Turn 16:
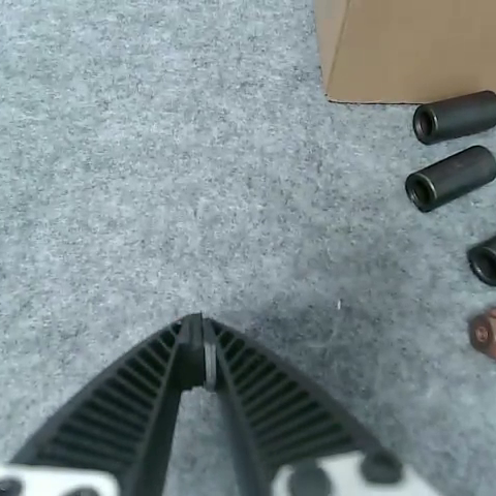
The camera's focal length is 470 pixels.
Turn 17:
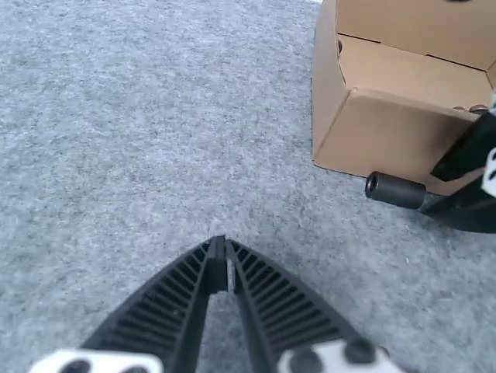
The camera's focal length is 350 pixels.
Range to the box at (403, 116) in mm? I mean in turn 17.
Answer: Roughly 201 millimeters from the viewpoint.
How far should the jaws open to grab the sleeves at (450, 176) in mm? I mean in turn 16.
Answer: Somewhere near 17 millimeters.
